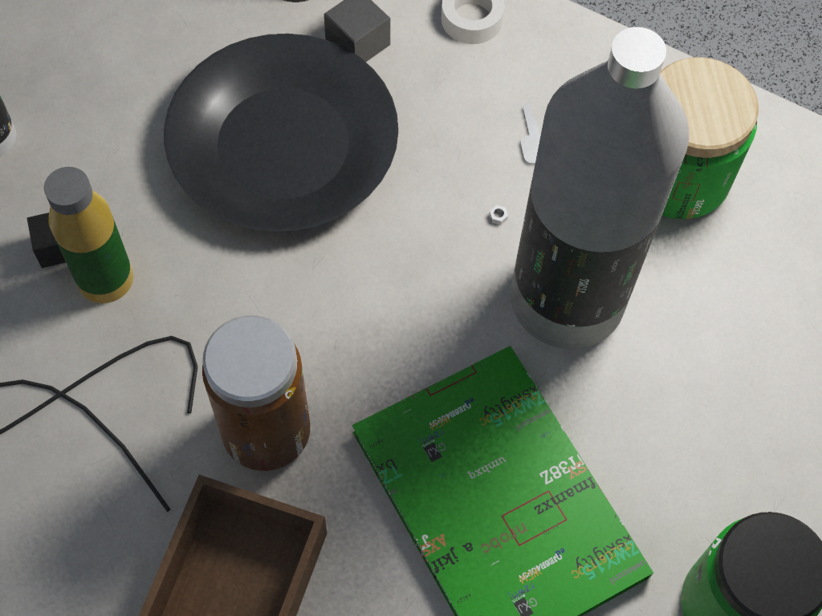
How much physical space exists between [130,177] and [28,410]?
8.05 inches

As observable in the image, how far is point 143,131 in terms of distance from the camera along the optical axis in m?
1.069

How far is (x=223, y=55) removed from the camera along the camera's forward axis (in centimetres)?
107.6

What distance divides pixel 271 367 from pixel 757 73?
4.250 feet

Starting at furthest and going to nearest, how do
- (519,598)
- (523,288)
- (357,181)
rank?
(357,181), (523,288), (519,598)

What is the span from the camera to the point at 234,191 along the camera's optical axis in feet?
3.409

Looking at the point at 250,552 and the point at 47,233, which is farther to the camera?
the point at 47,233

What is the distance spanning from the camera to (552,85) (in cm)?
109.6

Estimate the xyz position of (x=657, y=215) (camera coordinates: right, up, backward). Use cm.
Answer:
(15.6, 5.9, -84.1)

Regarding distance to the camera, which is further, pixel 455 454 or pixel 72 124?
pixel 72 124

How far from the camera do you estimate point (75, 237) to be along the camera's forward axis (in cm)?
91.3

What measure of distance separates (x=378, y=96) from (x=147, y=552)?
0.399m

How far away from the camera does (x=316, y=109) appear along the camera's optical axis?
107.7 centimetres

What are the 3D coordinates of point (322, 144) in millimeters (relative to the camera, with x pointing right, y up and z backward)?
(-71, 130, -1063)

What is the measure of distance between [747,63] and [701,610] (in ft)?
4.070

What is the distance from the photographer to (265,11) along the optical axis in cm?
112.3

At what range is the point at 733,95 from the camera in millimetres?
970
